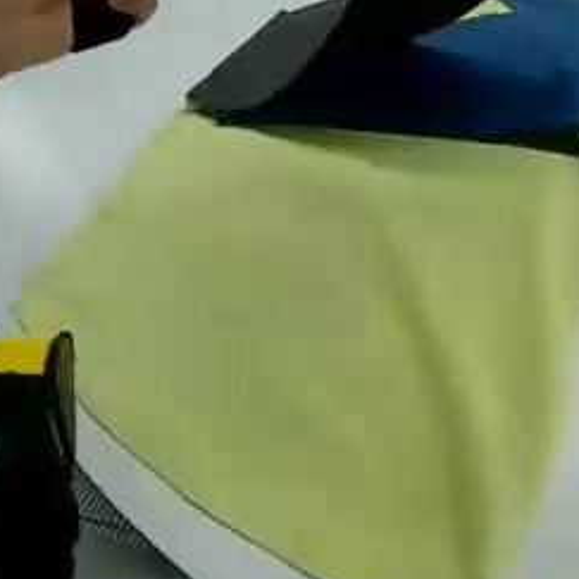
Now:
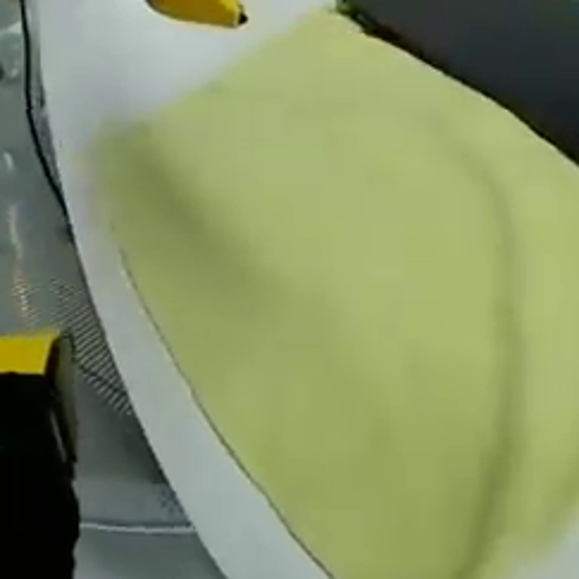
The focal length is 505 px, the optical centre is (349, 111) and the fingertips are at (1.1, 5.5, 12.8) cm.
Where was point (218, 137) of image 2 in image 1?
[119, 257]
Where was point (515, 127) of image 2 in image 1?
[372, 156]
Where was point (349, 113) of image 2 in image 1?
[225, 199]
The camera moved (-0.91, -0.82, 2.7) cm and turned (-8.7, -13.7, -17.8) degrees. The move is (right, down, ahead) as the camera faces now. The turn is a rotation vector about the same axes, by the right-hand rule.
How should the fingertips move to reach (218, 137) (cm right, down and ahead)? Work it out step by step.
Same point in image 1: (119, 257)
Lens distortion: too large to triangulate
Depth by eye ≈ 32.8 cm
Right of the camera ≈ -8.8 cm
Down from the camera ≈ 1.7 cm
Offset = (right, down, depth) - fingertips = (-8.8, 1.7, 32.8) - (1.1, 5.5, 12.8) = (-9.9, -3.8, 20.0) cm
Would closing now pinch that exact spot? no
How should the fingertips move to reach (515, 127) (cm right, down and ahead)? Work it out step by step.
Same point in image 1: (372, 156)
Lens distortion: too large to triangulate
Depth by eye ≈ 26.2 cm
Right of the camera ≈ 9.0 cm
Down from the camera ≈ 0.9 cm
Offset = (right, down, depth) - fingertips = (9.0, 0.9, 26.2) - (1.1, 5.5, 12.8) = (7.9, -4.6, 13.4) cm
Would closing now pinch that exact spot? no
